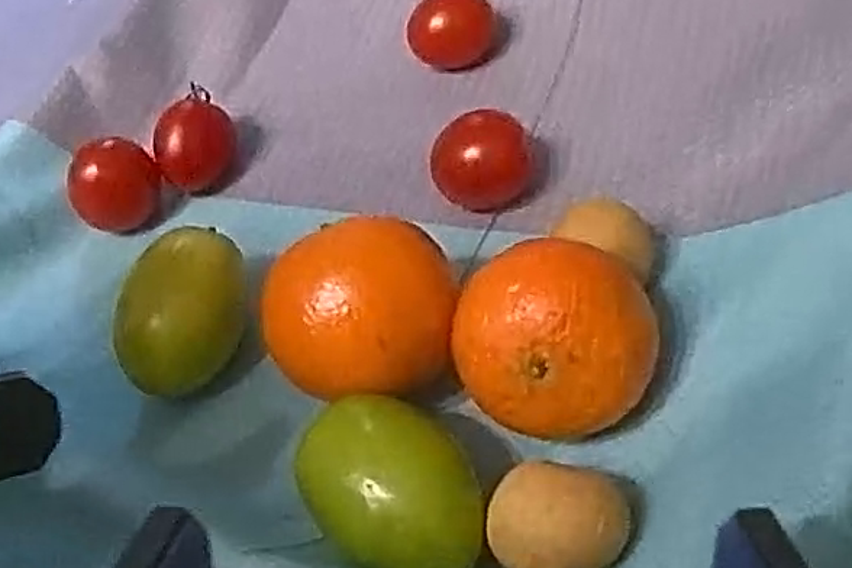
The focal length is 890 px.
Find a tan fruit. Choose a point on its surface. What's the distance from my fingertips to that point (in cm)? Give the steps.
Where the fingertips would meet: pixel (480, 541), depth: about 12.9 cm
Tan fruit: pixel (552, 522), depth: about 16.2 cm
Ahead = object depth - fingertip depth = 16.2 - 12.9 = 3.3 cm
Right of the fingertips: about 1.4 cm
Down from the fingertips: about 0.6 cm
Total distance = sqrt(ahead^2 + right^2 + down^2) = sqrt(3.3^2 + 1.4^2 + 0.6^2) = 3.6 cm
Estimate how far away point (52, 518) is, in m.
0.197
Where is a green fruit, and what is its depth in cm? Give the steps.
Position in the image: (391, 489)
Opposite edges: (339, 549), (452, 436)
Apparent span = sqrt((452 - 339)^2 + (549 - 436)^2) = 160 px
Actual span: about 3.2 cm
Depth = focal length * actual span / apparent span = 890 * 3.2 / 160 = 17.8 cm
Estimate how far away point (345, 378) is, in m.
0.190
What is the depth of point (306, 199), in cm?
26.8
